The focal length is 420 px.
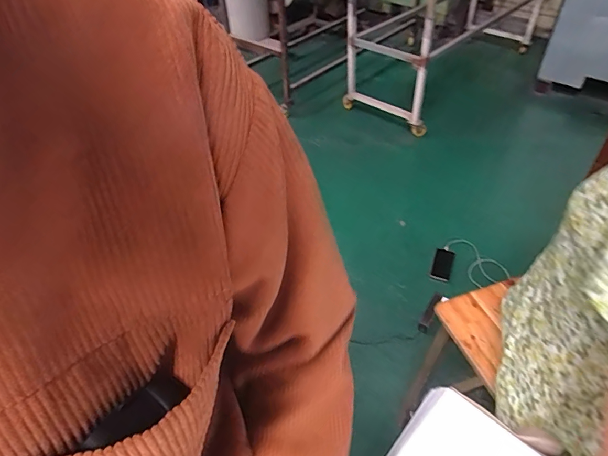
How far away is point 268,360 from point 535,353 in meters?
0.446

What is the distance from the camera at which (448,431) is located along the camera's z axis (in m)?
0.512

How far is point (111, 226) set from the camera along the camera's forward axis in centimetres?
16.6

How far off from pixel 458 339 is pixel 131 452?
734 millimetres

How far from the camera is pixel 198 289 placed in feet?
0.605

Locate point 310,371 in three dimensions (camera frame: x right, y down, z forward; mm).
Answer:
(5, 114, 330)

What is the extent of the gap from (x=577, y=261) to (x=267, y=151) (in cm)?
43.0

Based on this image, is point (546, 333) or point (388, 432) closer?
point (546, 333)

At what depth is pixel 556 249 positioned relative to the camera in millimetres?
529

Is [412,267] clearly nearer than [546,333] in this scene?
No

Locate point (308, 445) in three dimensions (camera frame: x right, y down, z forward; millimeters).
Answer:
(4, 168, 321)

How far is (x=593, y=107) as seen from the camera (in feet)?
7.818

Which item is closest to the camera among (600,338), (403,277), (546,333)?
(600,338)

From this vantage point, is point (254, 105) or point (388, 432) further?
point (388, 432)

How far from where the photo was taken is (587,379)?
0.527 metres

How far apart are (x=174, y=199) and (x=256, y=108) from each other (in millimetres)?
63

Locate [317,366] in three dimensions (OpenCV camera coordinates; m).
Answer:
(0.011, 0.111, 0.333)

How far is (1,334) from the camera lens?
5.80 inches

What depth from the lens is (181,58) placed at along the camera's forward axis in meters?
0.161

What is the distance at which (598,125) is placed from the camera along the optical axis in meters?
2.295

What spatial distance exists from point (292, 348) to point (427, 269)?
4.871ft

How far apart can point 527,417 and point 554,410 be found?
4.3cm

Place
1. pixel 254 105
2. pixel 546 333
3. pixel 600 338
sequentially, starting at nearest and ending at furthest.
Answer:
1. pixel 254 105
2. pixel 600 338
3. pixel 546 333
